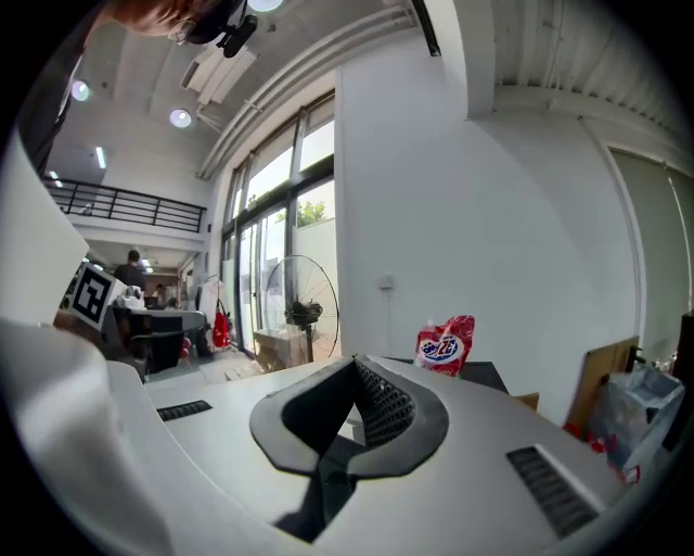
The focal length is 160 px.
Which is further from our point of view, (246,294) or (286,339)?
(246,294)

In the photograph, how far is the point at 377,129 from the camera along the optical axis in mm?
1124

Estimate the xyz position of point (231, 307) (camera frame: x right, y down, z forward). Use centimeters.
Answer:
(-242.6, 60.2, 276.8)

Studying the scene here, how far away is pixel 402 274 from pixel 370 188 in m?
0.69

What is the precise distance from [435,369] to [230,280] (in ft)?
12.14

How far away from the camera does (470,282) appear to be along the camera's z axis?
818 mm

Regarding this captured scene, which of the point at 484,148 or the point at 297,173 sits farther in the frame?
the point at 297,173

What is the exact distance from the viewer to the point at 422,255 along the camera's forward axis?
956 millimetres

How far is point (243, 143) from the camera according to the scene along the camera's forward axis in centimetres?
273.2

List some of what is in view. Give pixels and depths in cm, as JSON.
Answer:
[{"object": "bag", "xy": [446, 345], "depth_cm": 47.3}]

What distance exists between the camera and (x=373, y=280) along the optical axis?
43.52 inches

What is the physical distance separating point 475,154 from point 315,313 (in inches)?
60.87

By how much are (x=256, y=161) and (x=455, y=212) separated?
409.9cm

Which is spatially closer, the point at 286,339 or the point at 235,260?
the point at 286,339

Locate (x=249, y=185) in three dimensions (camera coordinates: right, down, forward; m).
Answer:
(-2.212, -1.953, 2.859)

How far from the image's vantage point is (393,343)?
1025 millimetres

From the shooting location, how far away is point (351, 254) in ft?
3.91

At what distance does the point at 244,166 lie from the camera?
3.18 m
